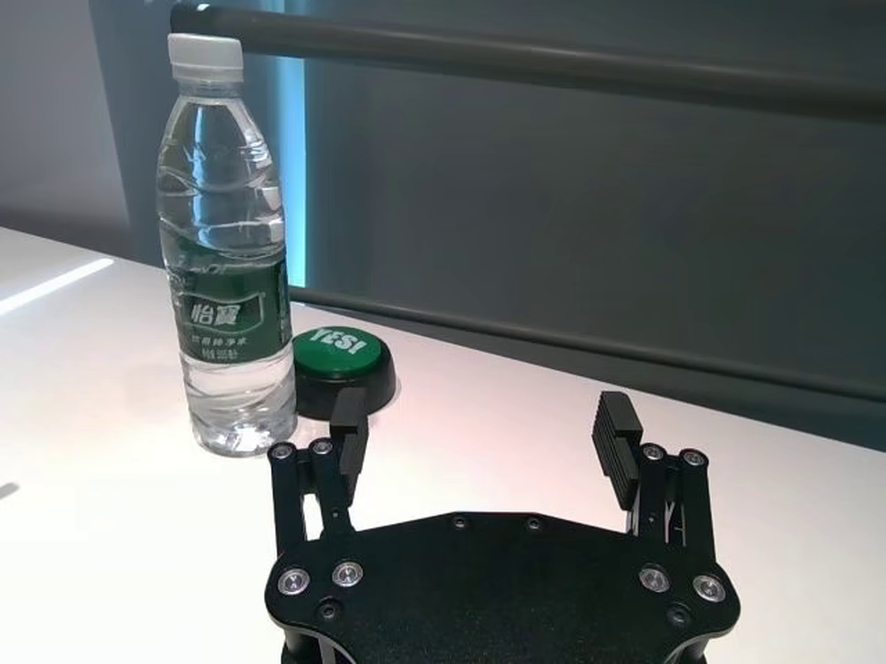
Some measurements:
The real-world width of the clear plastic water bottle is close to 6.1 cm.
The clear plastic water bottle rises 22.1 cm from the table.
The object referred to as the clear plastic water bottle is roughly 22.2 cm long.
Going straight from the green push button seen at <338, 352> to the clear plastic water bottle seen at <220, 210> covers 14.2 cm.
